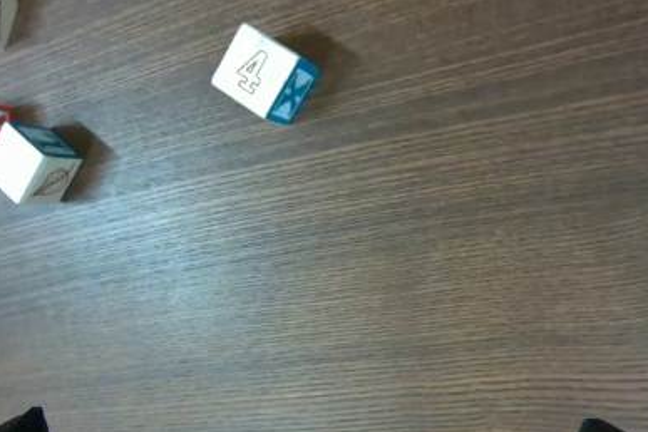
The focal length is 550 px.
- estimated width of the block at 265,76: 0.039 meters.
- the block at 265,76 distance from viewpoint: 0.228 meters.
